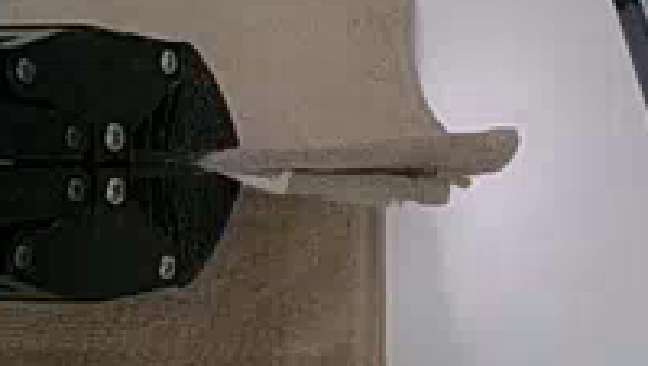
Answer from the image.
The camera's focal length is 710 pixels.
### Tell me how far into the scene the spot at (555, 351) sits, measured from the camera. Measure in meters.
Somewhere near 0.345 m.

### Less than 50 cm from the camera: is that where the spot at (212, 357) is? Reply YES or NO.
YES

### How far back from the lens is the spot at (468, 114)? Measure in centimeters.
Roughly 40.7 cm from the viewpoint.

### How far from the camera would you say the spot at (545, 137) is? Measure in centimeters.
Maybe 42.4 cm.

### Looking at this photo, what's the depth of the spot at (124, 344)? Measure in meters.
The depth is 0.268 m.

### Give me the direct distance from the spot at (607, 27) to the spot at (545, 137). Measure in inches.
approx 6.2 in

